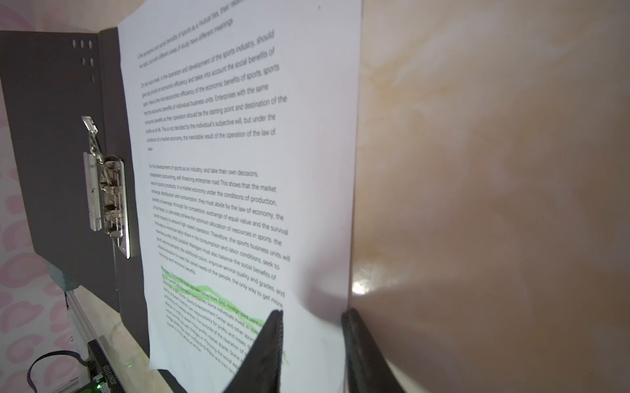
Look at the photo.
closer to viewer pixel (473, 245) vs pixel (126, 124): pixel (473, 245)
pixel (398, 133) or pixel (339, 335) in front: pixel (398, 133)
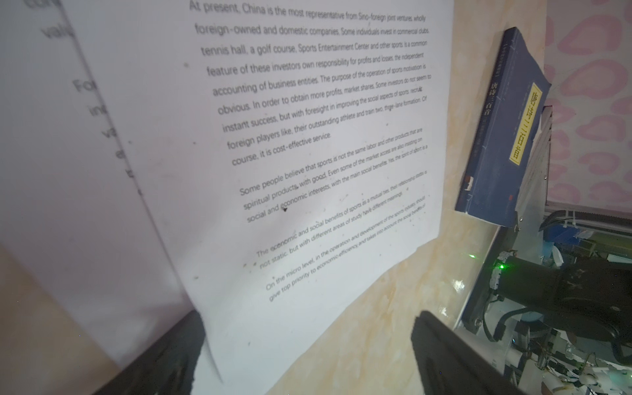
pixel (59, 129) or pixel (369, 208) in front: pixel (59, 129)
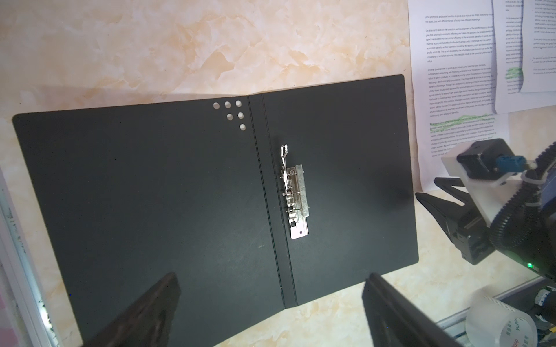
pixel (153, 32) or pixel (437, 193) in front: pixel (153, 32)
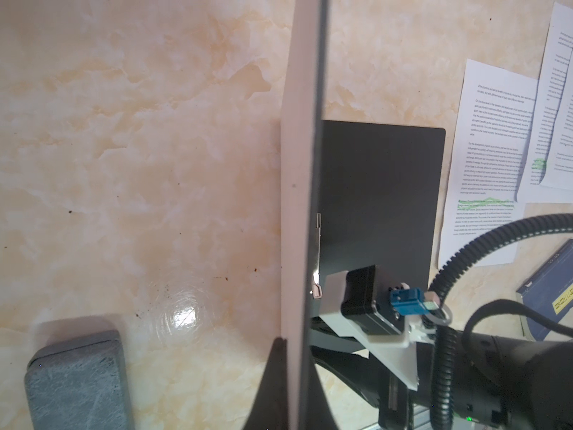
pixel (229, 358) or pixel (70, 316) in front: pixel (70, 316)
